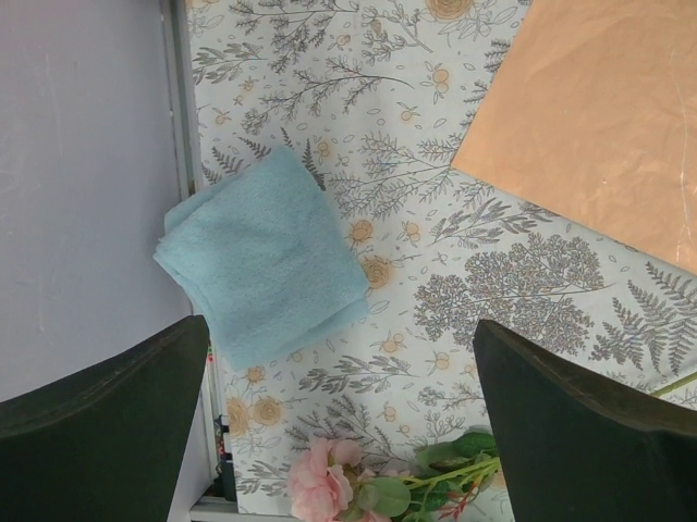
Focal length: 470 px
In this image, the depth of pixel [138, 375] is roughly 3.9 inches.
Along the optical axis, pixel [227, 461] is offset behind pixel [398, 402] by 2.6 inches.
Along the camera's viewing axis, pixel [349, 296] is 15.5 inches out.
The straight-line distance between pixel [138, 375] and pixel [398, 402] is 13.8 inches.
